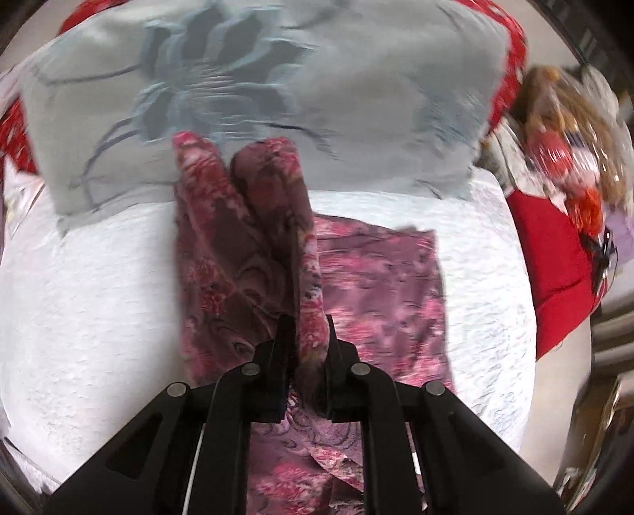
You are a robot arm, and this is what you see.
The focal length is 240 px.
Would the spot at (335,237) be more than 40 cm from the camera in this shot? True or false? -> false
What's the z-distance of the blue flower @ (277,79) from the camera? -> 17.4 cm
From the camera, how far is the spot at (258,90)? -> 17.9 cm
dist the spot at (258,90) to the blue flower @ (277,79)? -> 2.0 cm
